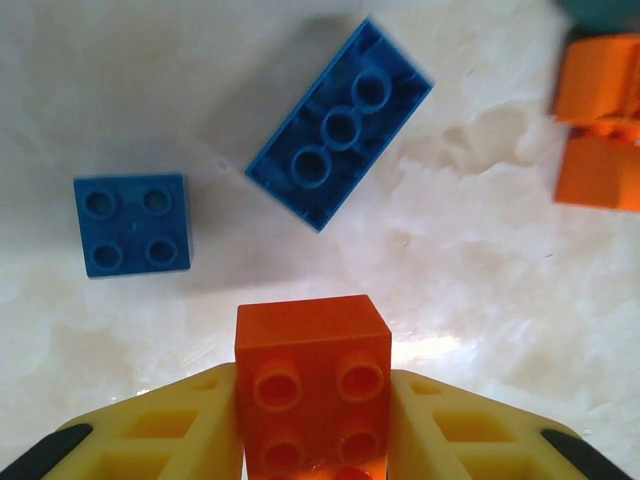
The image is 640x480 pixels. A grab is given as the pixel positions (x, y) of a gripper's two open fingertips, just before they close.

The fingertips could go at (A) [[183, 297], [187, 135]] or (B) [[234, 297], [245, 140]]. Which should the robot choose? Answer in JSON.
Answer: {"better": "A", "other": "misses"}

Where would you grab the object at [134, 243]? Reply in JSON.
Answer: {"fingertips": [[56, 226], [224, 216]]}

